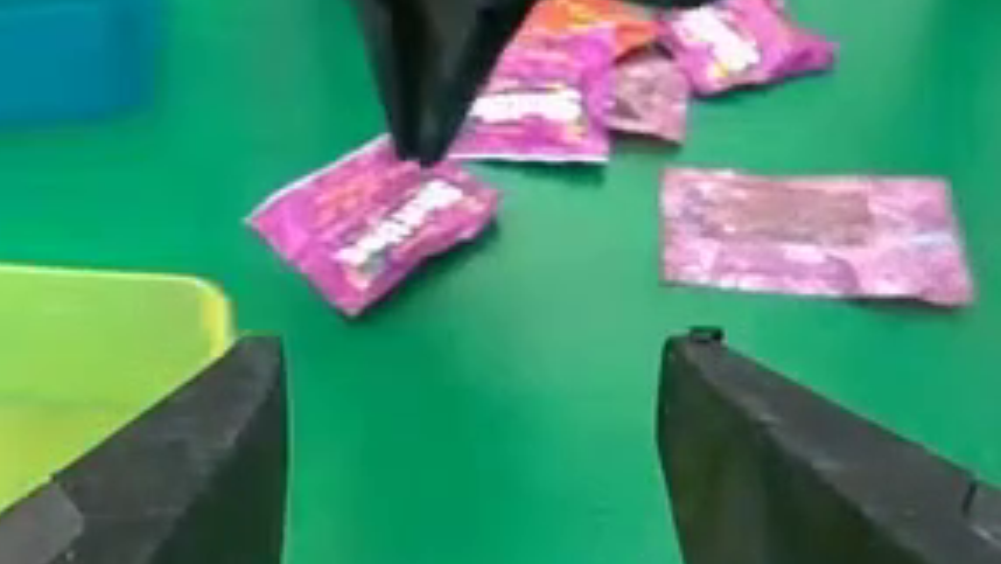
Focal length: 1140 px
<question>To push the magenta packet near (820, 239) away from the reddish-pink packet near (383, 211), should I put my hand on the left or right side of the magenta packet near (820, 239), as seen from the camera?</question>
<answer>Left</answer>
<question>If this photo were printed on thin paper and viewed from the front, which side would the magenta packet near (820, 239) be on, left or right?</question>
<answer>Right</answer>
